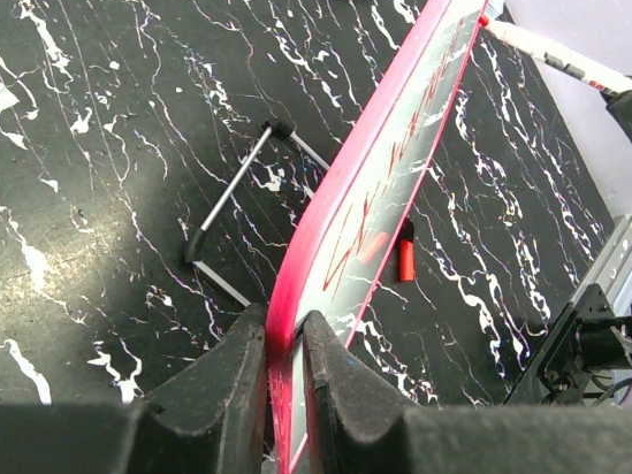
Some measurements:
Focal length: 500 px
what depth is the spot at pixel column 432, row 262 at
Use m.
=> About 0.505 metres from the camera.
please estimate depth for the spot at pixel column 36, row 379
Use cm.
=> About 27.3 centimetres.
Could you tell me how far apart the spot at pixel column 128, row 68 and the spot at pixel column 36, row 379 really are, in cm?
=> 22.1 centimetres or so.
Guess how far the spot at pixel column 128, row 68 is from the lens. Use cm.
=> Roughly 35.6 centimetres.
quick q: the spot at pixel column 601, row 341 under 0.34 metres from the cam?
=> no
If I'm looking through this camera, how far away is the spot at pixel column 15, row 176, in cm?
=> Approximately 29.3 centimetres.
